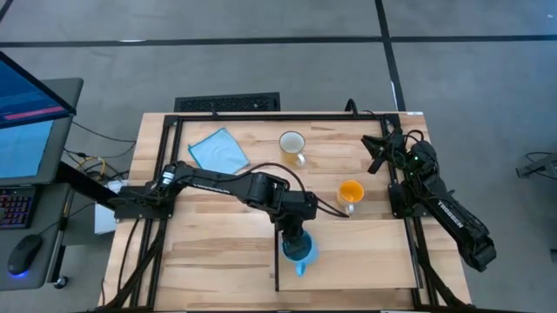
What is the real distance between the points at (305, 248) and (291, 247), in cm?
3.3
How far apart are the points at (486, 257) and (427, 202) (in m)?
0.208
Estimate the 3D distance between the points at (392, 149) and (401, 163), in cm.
7.7
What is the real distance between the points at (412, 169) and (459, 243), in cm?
25.6
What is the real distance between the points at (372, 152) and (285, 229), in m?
0.430
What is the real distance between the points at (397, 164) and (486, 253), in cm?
34.5
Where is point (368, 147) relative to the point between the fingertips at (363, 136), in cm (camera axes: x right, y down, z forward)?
1.3, 3.7, -1.6
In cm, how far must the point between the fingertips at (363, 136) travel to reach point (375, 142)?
4.5
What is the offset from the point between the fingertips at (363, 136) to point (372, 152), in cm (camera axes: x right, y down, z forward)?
2.5, 5.4, -1.6
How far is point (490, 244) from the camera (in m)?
0.800
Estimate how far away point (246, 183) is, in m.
0.606
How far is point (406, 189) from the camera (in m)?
0.924
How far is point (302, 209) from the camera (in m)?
0.602
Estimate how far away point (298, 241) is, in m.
0.669
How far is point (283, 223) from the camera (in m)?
0.691
